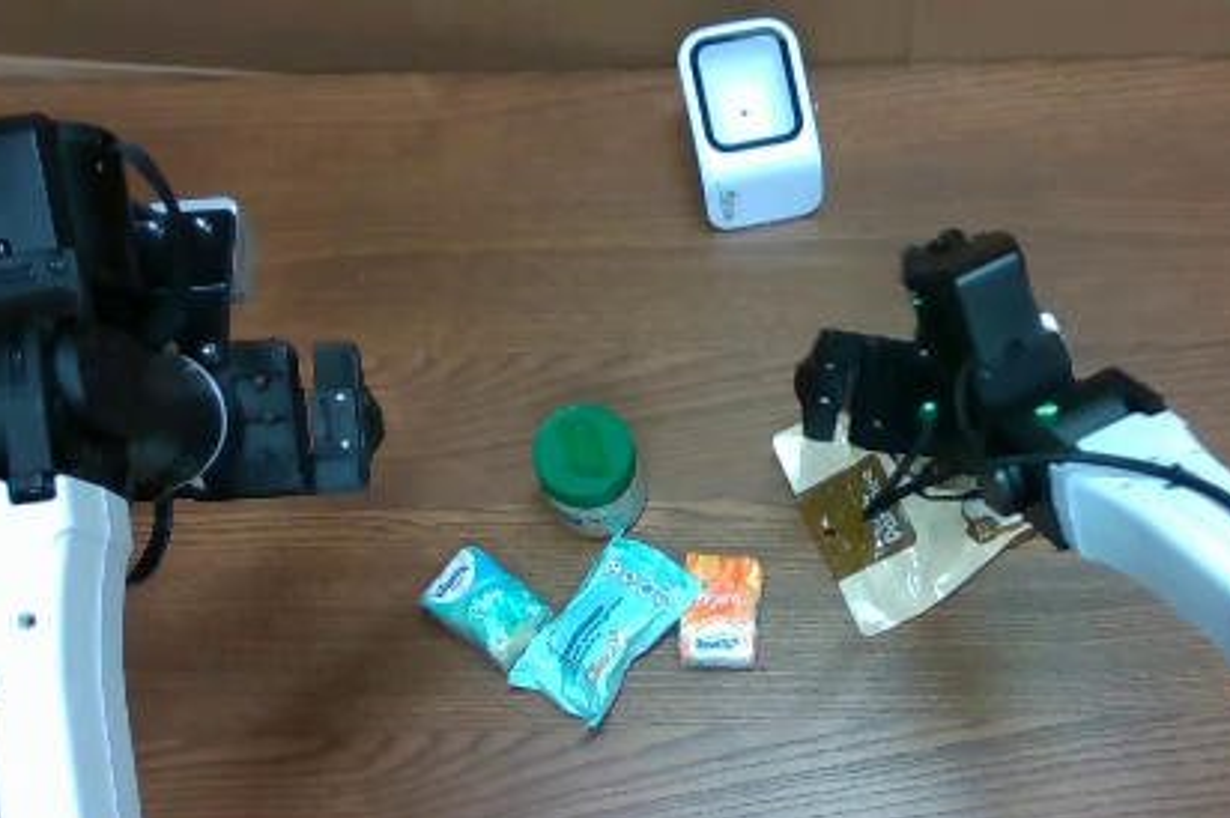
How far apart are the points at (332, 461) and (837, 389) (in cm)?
31.3
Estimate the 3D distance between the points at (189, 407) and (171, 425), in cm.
1.8
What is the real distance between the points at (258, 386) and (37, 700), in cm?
22.4
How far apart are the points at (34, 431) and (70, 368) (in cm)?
2.5
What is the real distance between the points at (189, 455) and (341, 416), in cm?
8.2
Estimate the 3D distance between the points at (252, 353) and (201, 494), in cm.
6.4
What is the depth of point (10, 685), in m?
0.389
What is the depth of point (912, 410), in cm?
78.6
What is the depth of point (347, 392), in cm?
60.5
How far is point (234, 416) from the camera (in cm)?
57.1
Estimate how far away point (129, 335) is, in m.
0.454
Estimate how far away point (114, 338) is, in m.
0.442
